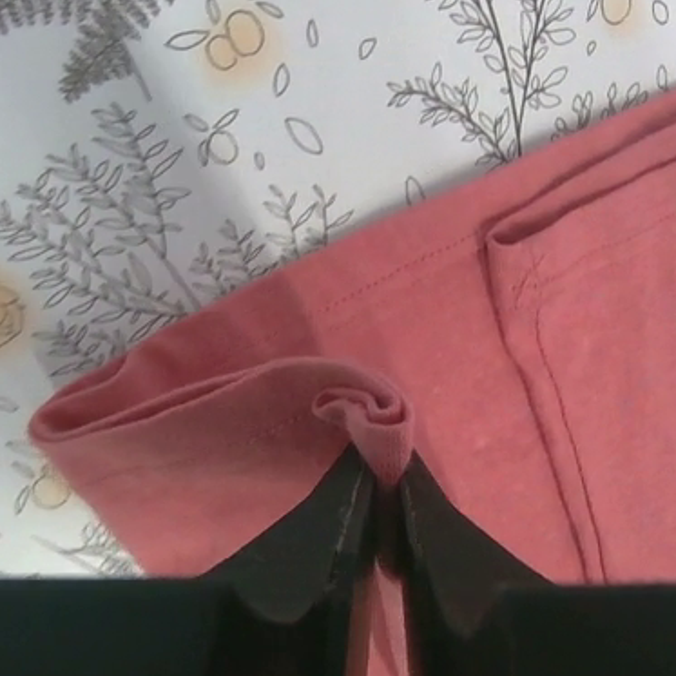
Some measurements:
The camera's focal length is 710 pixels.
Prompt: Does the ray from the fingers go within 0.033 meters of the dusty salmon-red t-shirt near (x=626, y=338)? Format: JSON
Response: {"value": false}

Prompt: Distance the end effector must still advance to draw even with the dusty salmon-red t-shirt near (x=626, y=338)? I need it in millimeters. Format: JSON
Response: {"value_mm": 62}

